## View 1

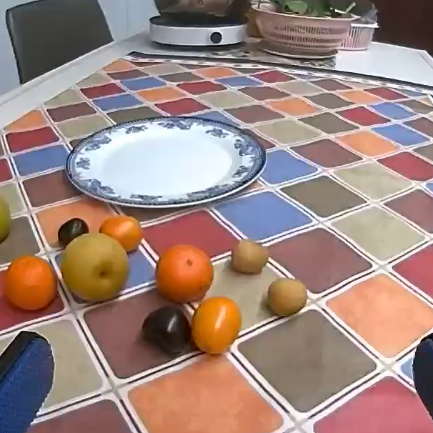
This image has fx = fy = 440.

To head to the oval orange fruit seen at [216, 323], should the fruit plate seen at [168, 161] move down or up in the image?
down
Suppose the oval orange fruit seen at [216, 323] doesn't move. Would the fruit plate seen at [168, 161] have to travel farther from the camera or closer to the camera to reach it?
closer
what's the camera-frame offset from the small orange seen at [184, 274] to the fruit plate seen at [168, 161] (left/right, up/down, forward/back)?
0.039 m left, then 0.095 m up, then 0.195 m forward
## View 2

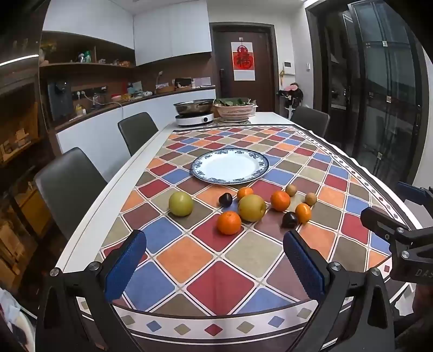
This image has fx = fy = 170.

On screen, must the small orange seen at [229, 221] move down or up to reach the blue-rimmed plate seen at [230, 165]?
up
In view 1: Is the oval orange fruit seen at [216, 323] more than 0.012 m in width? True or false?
true
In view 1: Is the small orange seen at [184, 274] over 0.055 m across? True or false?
false
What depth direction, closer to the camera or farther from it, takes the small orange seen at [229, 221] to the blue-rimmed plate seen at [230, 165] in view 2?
farther
